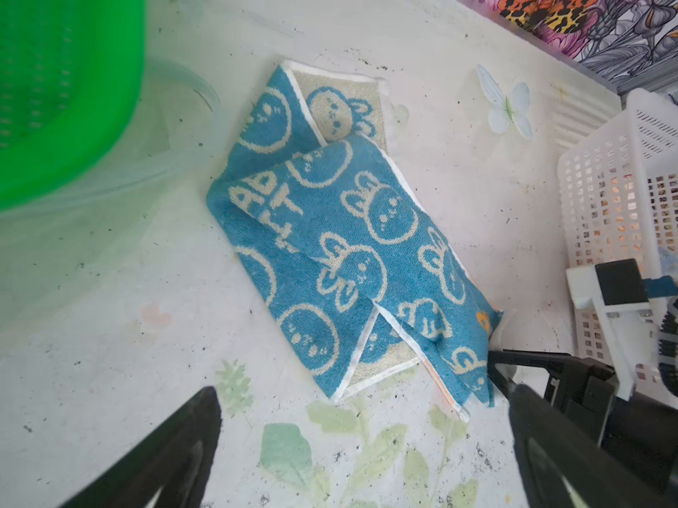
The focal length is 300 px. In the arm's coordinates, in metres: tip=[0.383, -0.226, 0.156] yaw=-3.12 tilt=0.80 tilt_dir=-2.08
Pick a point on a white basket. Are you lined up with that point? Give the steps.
White basket: pixel (638, 175)
Going straight down, the gripper lands at: (274, 347)
Offset right in the image ≈ 0.339 m
Offset up in the image ≈ 0.148 m
Image right, in the arm's axes = (cos(yaw), sin(yaw)) = (cos(-3.12), sin(-3.12)) = (-1.000, -0.022)
Image up, in the arm's axes = (-sin(yaw), cos(yaw)) = (0.022, -1.000)
Move = offset right × image right + offset up × image up = 0.339 × (-1.000, -0.022) + 0.148 × (0.022, -1.000) = (-0.336, -0.155) m
Target = tip + move = (0.383, -0.226) + (-0.336, -0.155) = (0.047, -0.381) m
Distance to move = √((-0.336)² + (-0.155)²) = 0.370 m
Lined up (within 0.02 m)? 0.370 ≥ 0.02, so no
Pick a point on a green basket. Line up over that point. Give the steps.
Green basket: pixel (48, 40)
Going straight down, the gripper lands at: (274, 347)
Offset right in the image ≈ -0.141 m
Offset up in the image ≈ 0.173 m
Image right, in the arm's axes = (cos(yaw), sin(yaw)) = (cos(-3.12), sin(-3.12)) = (-1.000, -0.022)
Image up, in the arm's axes = (-sin(yaw), cos(yaw)) = (0.022, -1.000)
Move = offset right × image right + offset up × image up = -0.141 × (-1.000, -0.022) + 0.173 × (0.022, -1.000) = (0.145, -0.170) m
Target = tip + move = (0.383, -0.226) + (0.145, -0.170) = (0.528, -0.396) m
Distance to move = √(0.145² + (-0.170)²) = 0.223 m
Lined up before the move (within 0.02 m)? 0.223 ≥ 0.02, so no
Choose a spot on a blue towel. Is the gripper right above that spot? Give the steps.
Blue towel: pixel (358, 274)
Going straight down, the gripper lands at: (274, 347)
Offset right in the image ≈ 0.057 m
Offset up in the image ≈ 0.050 m
Image right, in the arm's axes = (cos(yaw), sin(yaw)) = (cos(-3.12), sin(-3.12)) = (-1.000, -0.022)
Image up, in the arm's axes = (-sin(yaw), cos(yaw)) = (0.022, -1.000)
Move = offset right × image right + offset up × image up = 0.057 × (-1.000, -0.022) + 0.050 × (0.022, -1.000) = (-0.056, -0.051) m
Target = tip + move = (0.383, -0.226) + (-0.056, -0.051) = (0.327, -0.277) m
Distance to move = √((-0.056)² + (-0.051)²) = 0.076 m
Lined up (within 0.02 m)? 0.076 ≥ 0.02, so no
